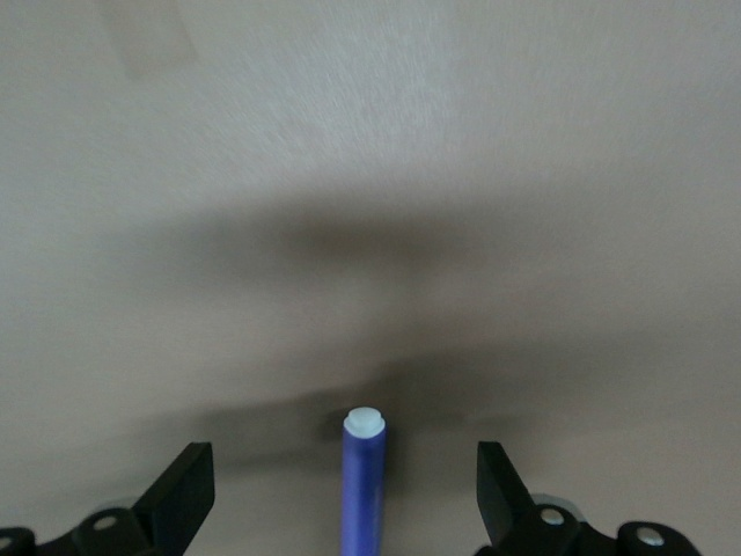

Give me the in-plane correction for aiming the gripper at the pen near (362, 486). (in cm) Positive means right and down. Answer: (+0.6, +1.3)
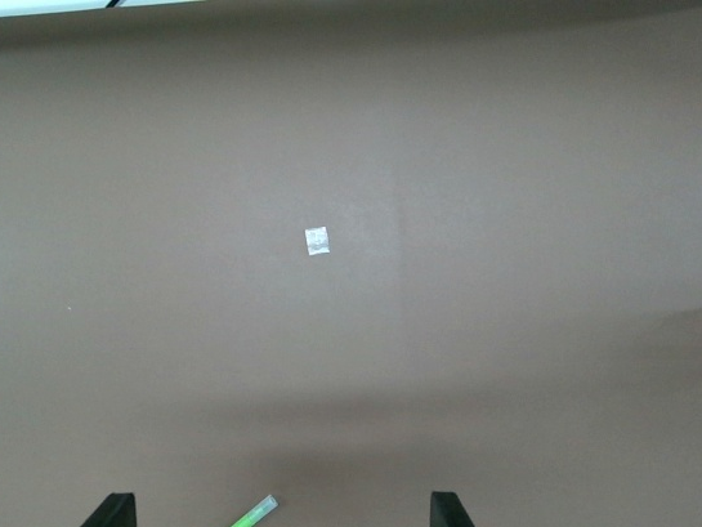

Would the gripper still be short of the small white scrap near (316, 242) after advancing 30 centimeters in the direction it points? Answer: yep
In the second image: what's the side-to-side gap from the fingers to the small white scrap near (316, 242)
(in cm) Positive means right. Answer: +1.0
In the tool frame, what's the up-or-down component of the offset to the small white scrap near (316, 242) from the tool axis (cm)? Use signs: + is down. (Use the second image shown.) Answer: -10.8
